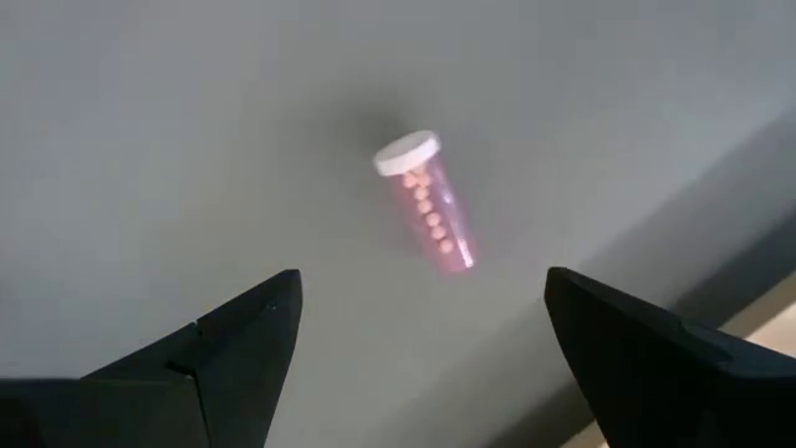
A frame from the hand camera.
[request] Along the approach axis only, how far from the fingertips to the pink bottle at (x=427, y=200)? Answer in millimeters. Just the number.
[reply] 73
